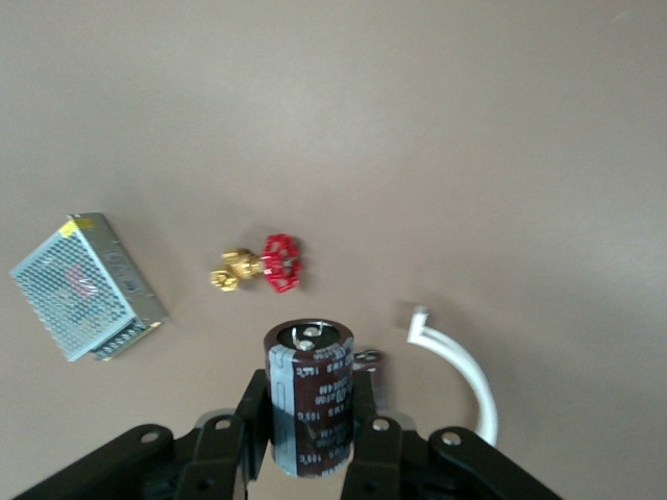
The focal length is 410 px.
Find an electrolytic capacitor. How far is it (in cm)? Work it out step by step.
Position in the image: (311, 395)
Endpoints: (309, 319), (309, 477)
Apparent size = 477 - 319 = 158 px
Physical size ≈ 5.3 cm
Depth = focal length × physical size / apparent size = 410 × 5.3 / 158 = 13.8 cm
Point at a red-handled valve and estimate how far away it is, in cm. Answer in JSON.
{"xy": [269, 266], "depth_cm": 32.9}
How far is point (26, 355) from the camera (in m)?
0.46
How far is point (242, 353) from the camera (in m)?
0.40
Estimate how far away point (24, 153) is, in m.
0.42
